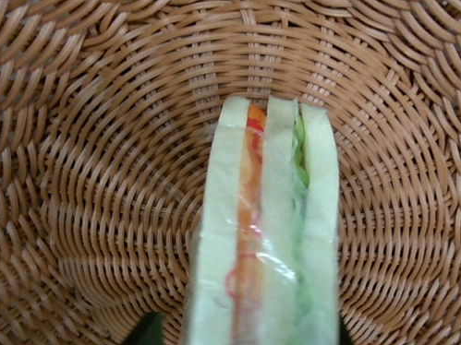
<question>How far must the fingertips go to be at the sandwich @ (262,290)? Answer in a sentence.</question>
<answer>The gap between the jaw tips and the sandwich @ (262,290) is about 5.9 centimetres.</answer>
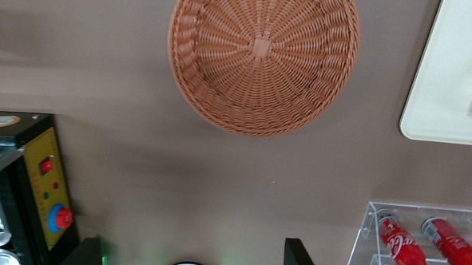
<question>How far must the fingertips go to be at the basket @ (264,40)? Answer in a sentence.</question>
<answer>The gap between the jaw tips and the basket @ (264,40) is about 43.0 centimetres.</answer>
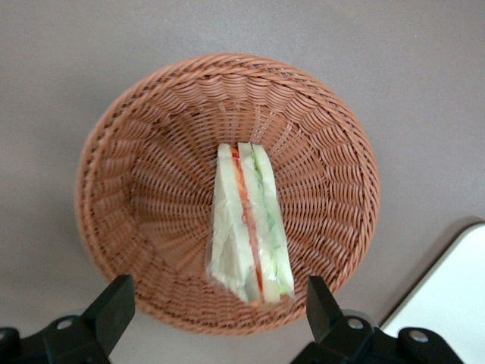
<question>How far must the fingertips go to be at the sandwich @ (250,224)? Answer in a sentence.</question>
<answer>The gap between the jaw tips and the sandwich @ (250,224) is about 8.7 centimetres.</answer>
